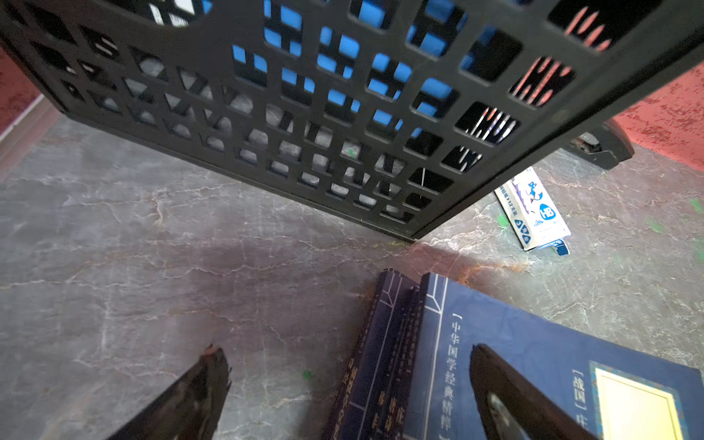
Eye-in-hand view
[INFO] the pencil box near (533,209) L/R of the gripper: right
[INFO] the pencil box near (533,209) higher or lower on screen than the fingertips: higher
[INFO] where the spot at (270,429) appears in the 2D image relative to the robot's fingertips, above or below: below
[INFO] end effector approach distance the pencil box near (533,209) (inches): 6.0
